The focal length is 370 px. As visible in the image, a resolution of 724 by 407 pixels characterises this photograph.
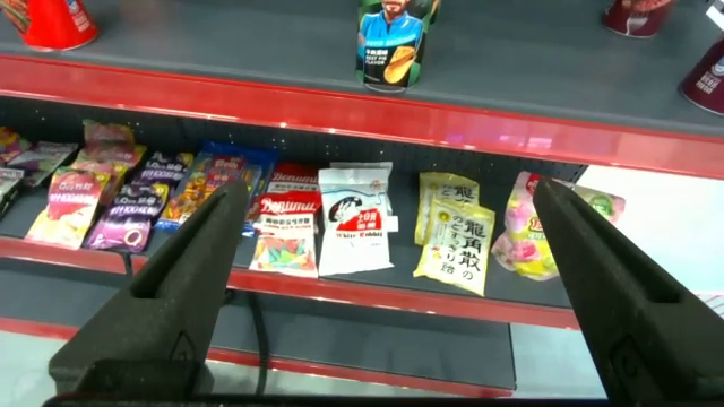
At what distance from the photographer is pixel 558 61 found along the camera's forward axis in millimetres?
424

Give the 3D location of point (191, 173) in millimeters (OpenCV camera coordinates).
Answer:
(-362, -71, 793)

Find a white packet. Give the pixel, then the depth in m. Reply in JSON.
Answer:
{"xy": [356, 221], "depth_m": 0.732}

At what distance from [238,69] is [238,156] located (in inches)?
18.84

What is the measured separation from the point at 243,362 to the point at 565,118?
38.01 inches

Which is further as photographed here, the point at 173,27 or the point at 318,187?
the point at 318,187

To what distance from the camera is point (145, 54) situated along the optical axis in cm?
38.1

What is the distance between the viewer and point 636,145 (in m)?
0.37

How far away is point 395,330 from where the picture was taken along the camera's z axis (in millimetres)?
1040

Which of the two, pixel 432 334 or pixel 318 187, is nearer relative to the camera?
pixel 318 187

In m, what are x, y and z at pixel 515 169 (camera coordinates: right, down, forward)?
(0.340, -0.084, 0.830)

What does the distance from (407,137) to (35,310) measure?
1208 mm

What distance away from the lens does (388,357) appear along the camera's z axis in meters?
1.00

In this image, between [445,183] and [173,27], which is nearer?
[173,27]

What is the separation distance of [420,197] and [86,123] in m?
0.79

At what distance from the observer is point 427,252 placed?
0.72 m

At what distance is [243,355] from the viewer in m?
1.00

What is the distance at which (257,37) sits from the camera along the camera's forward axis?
0.42 metres
